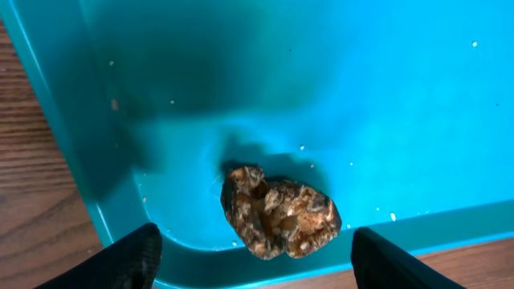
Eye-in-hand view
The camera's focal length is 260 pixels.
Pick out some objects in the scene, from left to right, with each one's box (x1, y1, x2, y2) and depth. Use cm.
- blue tray: [0, 0, 514, 287], 12.1 cm
- brown rock: [221, 167, 341, 259], 10.6 cm

